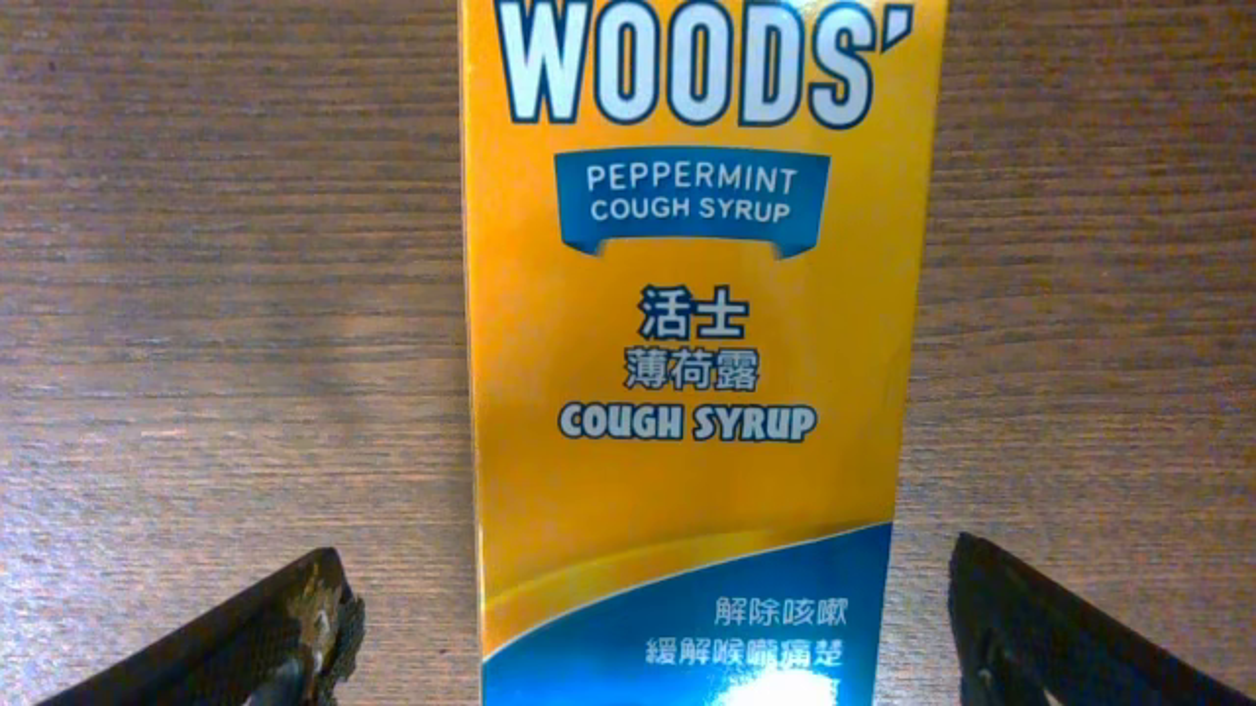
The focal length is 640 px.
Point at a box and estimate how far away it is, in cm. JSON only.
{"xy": [699, 130], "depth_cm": 7.3}
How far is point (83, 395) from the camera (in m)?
0.12
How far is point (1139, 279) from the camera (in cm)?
12.0
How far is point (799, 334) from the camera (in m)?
0.08
